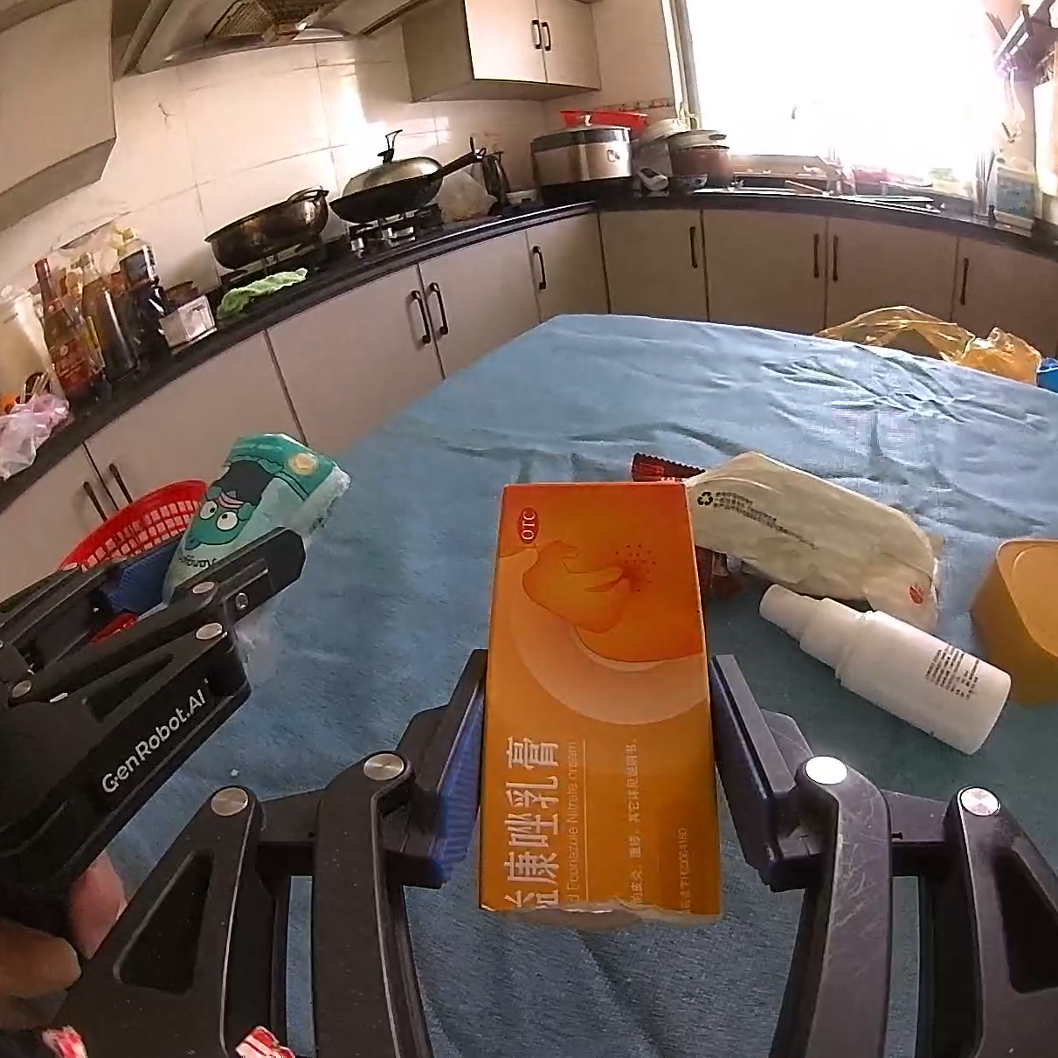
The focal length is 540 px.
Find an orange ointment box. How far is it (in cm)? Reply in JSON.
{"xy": [601, 692], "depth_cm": 10.5}
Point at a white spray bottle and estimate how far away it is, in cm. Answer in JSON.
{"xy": [889, 666], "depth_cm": 15.4}
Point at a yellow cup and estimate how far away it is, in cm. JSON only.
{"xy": [1051, 613], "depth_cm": 14.7}
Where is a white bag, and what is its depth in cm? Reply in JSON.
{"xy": [811, 526], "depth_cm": 20.1}
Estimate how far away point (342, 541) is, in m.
0.27
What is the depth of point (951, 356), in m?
0.70
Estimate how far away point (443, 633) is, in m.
0.22
